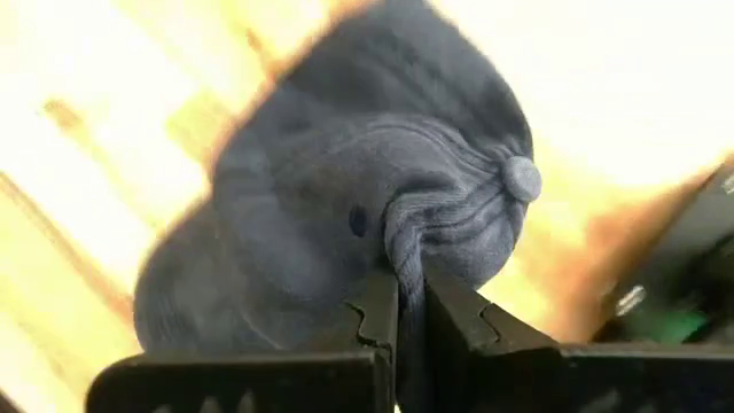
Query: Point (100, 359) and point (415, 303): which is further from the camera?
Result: Point (100, 359).
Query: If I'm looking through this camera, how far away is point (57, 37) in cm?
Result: Around 24.1 cm.
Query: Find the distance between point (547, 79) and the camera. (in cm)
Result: Around 25.3 cm.
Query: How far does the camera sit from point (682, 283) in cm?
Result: Around 22.2 cm.
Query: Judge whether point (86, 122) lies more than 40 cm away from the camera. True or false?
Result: False.
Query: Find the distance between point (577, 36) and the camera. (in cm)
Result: Around 25.5 cm.
